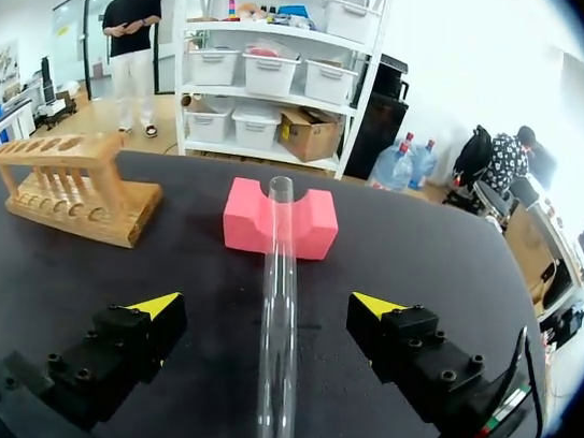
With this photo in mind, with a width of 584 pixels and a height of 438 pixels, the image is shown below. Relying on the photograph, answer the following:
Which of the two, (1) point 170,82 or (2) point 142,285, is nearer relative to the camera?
(2) point 142,285

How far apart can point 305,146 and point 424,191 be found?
131.8 cm

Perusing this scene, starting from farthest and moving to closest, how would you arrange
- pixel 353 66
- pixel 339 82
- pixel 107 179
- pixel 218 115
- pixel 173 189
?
pixel 353 66 > pixel 218 115 > pixel 339 82 > pixel 173 189 > pixel 107 179

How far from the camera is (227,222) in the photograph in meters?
0.155

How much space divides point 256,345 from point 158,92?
3.772m

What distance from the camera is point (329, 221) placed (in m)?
0.160

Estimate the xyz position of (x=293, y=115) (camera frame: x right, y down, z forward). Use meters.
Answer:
(0.015, -0.641, 1.305)

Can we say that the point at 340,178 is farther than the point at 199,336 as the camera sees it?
Yes

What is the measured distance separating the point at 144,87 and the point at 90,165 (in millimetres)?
2034

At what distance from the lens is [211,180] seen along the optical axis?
8.96 inches

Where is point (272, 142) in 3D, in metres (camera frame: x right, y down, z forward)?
(-0.132, -0.547, 1.551)

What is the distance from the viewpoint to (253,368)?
0.113 meters

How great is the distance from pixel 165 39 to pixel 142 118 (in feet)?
5.664

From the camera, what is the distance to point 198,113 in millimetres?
1239

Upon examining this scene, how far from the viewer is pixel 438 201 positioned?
185.4 cm

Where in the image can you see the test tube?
(278, 290)

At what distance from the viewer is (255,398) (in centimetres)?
9.9

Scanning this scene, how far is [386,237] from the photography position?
0.724ft

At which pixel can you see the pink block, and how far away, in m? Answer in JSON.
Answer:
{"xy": [245, 223], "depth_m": 0.156}
